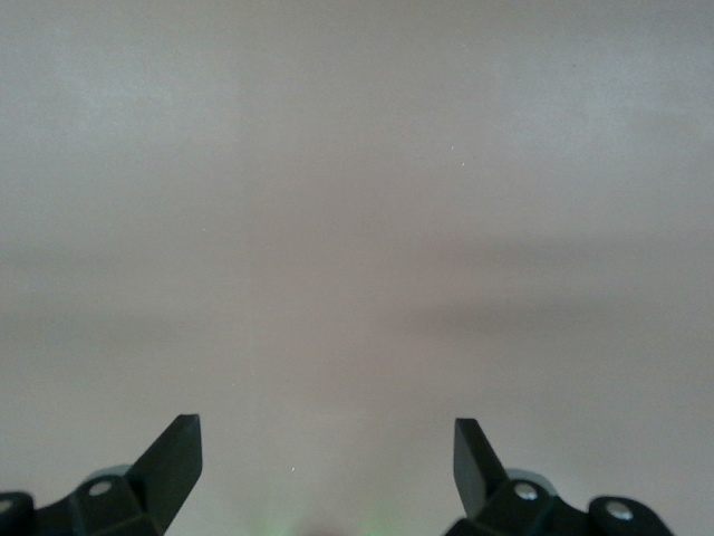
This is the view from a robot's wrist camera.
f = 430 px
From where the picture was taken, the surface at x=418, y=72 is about 49.4 centimetres away.
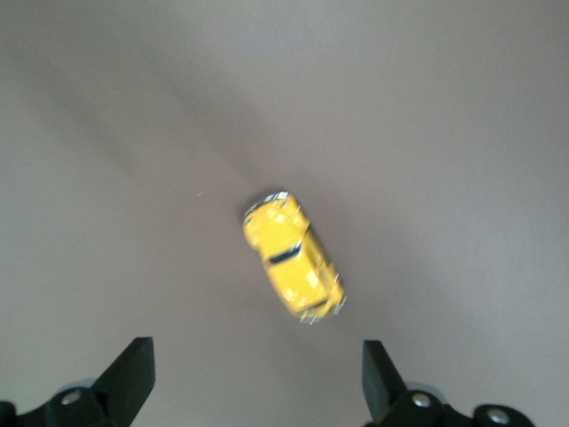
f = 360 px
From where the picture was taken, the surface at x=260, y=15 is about 25.3 centimetres away.
